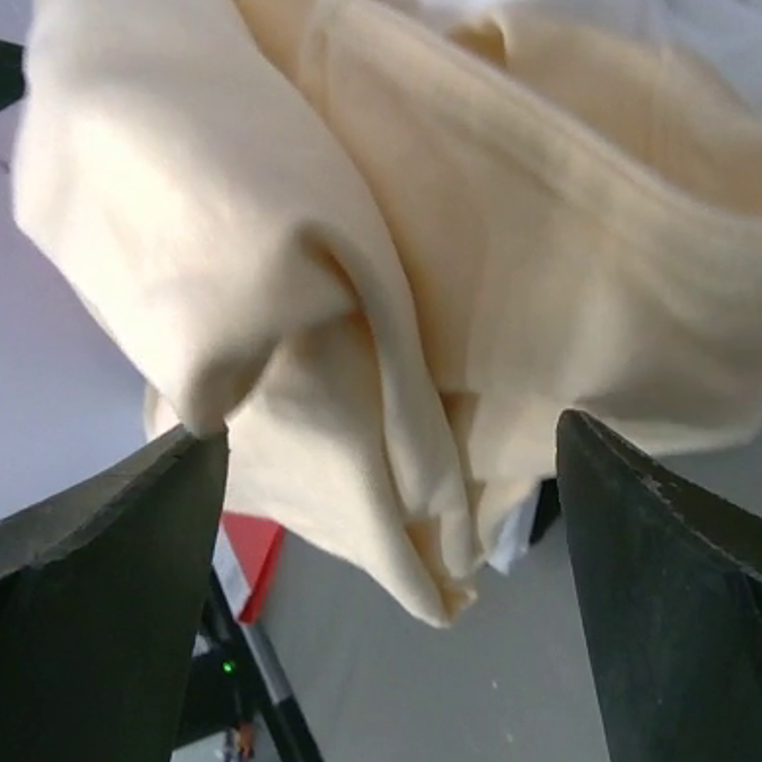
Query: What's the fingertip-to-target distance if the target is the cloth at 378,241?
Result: About 39 millimeters from the cloth at 378,241.
